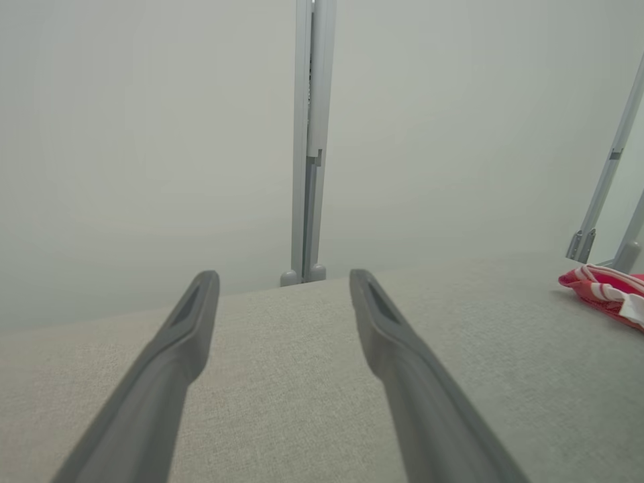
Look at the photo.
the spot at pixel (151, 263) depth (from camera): 0.586 m
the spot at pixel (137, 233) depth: 0.557 m
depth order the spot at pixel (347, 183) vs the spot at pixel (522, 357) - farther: the spot at pixel (347, 183)
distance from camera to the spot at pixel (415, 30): 0.667 m
